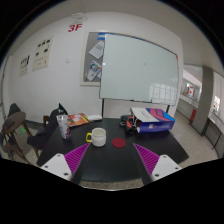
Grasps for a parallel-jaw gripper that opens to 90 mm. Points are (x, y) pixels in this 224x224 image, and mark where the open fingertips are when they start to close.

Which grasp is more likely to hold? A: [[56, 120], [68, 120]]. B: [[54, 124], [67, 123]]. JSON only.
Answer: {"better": "A", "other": "misses"}

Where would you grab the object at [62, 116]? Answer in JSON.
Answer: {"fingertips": [[56, 120], [68, 119]]}

